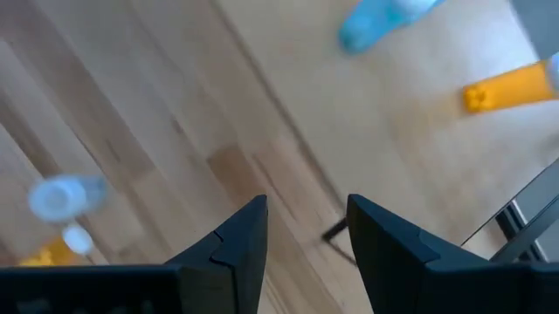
To slide the blue bottle seen at <375, 21> until it touches the orange bottle seen at <511, 88>, which way, right or left, must the blue bottle seen at <375, 21> be pushed as seen in the image?
Options: left | right
Answer: right
If you stuck a marker halfway between the orange bottle seen at <511, 88> and the blue bottle seen at <375, 21>, which side of the marker would the blue bottle seen at <375, 21> be on, left or right?
Options: right | left
Answer: left
